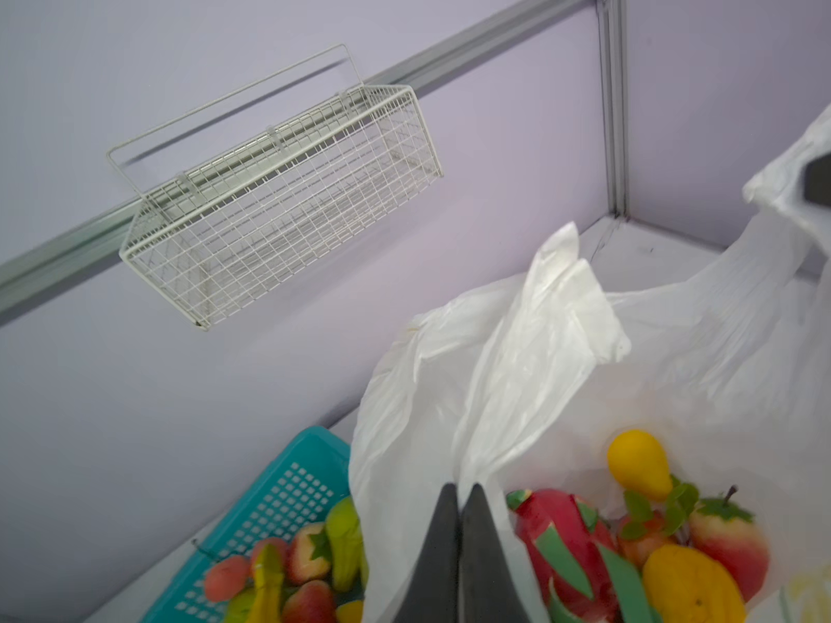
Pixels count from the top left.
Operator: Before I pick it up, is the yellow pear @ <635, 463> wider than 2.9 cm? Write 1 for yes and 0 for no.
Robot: 1
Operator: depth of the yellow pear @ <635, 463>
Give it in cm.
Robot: Approx. 35.5 cm.
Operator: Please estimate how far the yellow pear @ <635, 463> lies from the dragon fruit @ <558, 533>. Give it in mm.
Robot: Approx. 110 mm.
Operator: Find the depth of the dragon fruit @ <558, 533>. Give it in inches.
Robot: Approx. 12.0 in.
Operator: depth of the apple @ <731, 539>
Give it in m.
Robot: Approx. 0.281 m.
